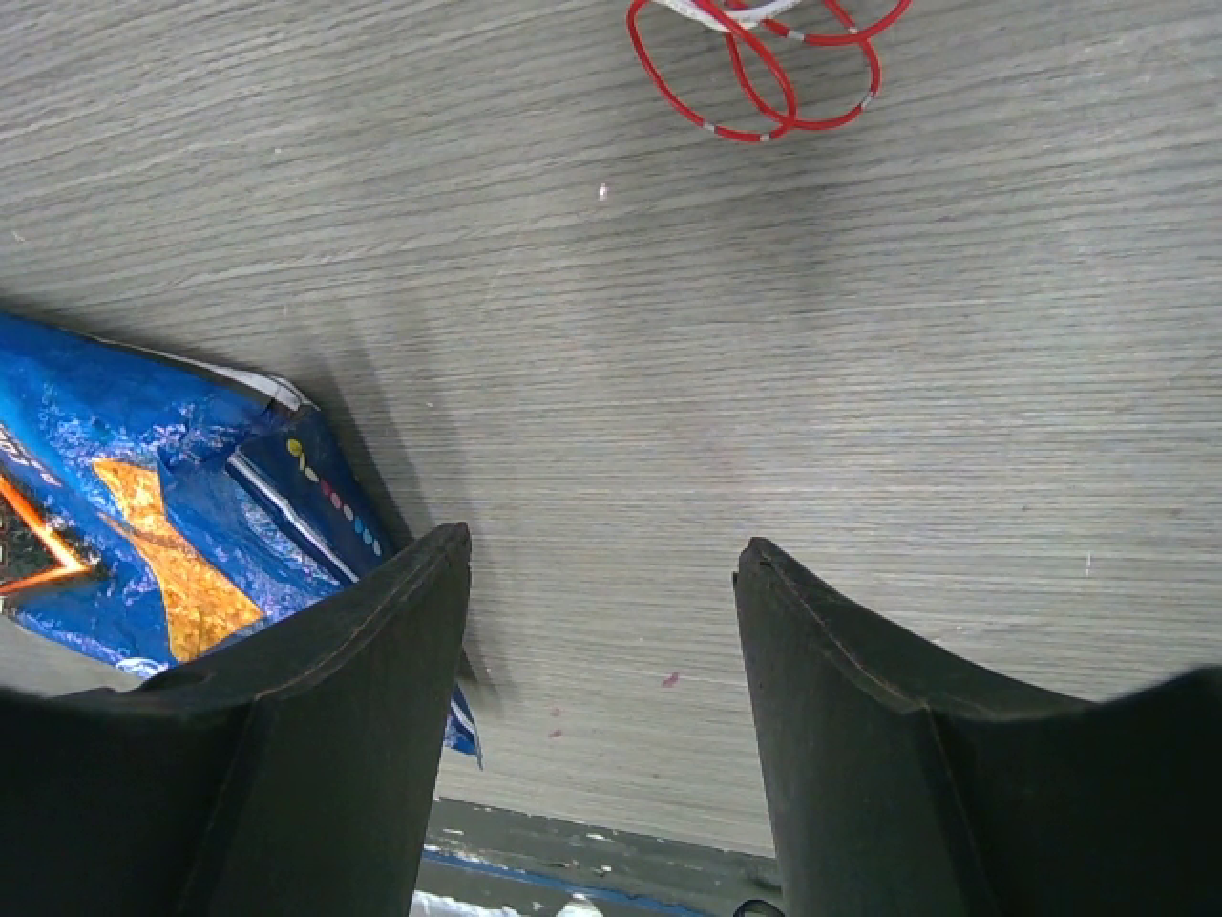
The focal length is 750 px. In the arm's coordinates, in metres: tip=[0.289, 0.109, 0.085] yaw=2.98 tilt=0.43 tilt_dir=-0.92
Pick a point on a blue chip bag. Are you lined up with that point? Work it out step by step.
Blue chip bag: pixel (184, 505)
Spot straight below the gripper: (685, 389)
Gap right in the image ≈ -0.152 m
Gap up in the image ≈ -0.048 m
Image right, in the arm's axes = (cos(yaw), sin(yaw)) = (cos(2.98), sin(2.98)) = (-0.987, 0.161)
Image up, in the arm's axes = (-sin(yaw), cos(yaw)) = (-0.161, -0.987)
Move = gap right × image right + gap up × image up = -0.152 × (-0.987, 0.161) + (-0.048) × (-0.161, -0.987) = (0.158, 0.023) m
Goal = tip + move = (0.289, 0.109) + (0.158, 0.023) = (0.447, 0.132) m
Length of the move = √(0.158² + 0.023²) = 0.160 m
Lined up (within 0.02 m)? 0.160 ≥ 0.02, so no
